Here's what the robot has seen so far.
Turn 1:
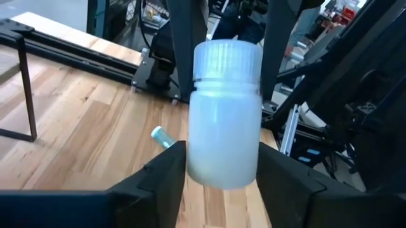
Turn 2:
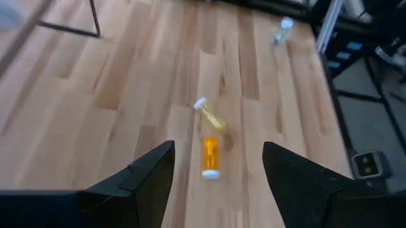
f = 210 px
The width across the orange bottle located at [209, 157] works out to 27 mm.
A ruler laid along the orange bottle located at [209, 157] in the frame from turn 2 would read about 65 mm.
